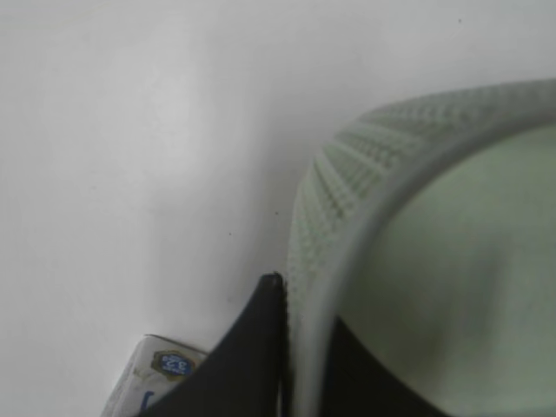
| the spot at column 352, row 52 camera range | 206 millimetres |
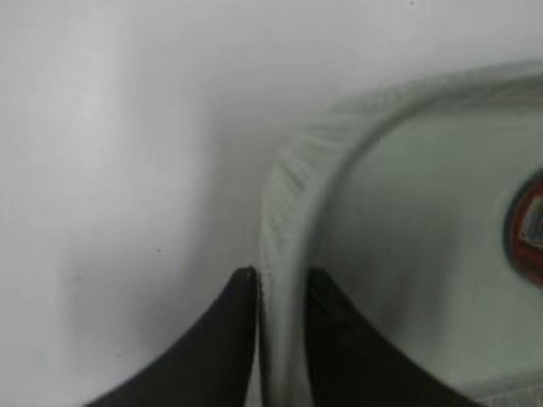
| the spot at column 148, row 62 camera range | 138 millimetres |
